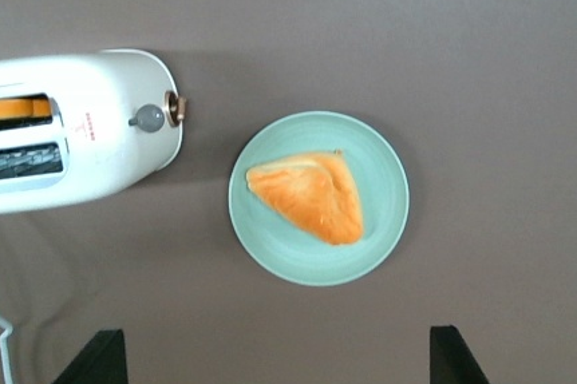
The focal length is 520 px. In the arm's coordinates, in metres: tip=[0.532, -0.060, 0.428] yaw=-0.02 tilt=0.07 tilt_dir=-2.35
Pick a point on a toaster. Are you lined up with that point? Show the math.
Toaster: pixel (109, 131)
Where the gripper would land: (327, 126)
Gap right in the picture ≈ -0.174 m
Gap up in the picture ≈ 0.019 m
Picture right, in the arm's axes = (cos(yaw), sin(yaw)) = (cos(-0.02), sin(-0.02)) = (1.000, -0.020)
Picture up, in the arm's axes = (-sin(yaw), cos(yaw)) = (0.020, 1.000)
Move = gap right * picture right + gap up * picture up = -0.174 * (1.000, -0.020) + 0.019 * (0.020, 1.000) = (-0.174, 0.022) m
New position = tip + move = (0.532, -0.060) + (-0.174, 0.022) = (0.358, -0.038) m
Length of the move = sqrt((-0.174)^2 + 0.022^2) = 0.175 m
Lined up (within 0.02 m)? 0.175 >= 0.02, so no
